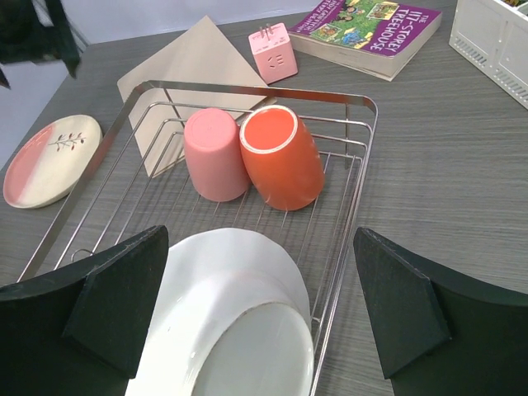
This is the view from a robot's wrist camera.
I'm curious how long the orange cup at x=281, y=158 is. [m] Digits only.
0.120

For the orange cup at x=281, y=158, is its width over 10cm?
nope

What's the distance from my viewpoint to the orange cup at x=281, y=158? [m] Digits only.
0.304

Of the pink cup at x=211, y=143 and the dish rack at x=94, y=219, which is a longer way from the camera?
dish rack

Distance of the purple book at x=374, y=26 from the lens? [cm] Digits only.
48.5

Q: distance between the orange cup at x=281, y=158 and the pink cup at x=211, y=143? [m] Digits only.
0.073

